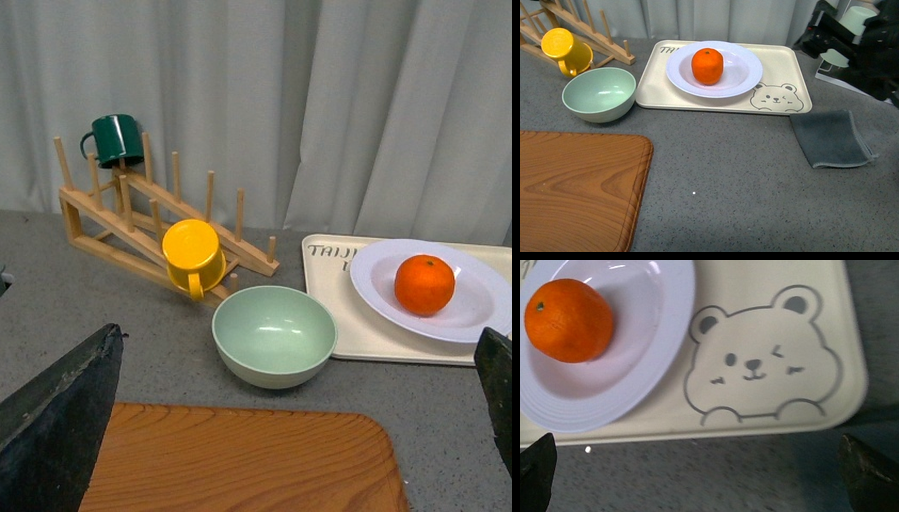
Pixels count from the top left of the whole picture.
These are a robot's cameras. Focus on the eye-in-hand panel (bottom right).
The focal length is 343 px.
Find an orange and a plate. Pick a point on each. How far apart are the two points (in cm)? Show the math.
Orange: at (569, 320), depth ≈ 28.7 cm
Plate: at (660, 284), depth ≈ 30.3 cm
Difference across the image ≈ 8.4 cm
Depth difference = 30.3 − 28.7 = 1.6 cm
Distance = √(difference across the image² + depth difference²) = √(8.4² + 1.6²) = 8.6 cm
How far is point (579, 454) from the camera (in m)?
0.32
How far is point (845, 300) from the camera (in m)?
0.23
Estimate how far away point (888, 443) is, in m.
0.19
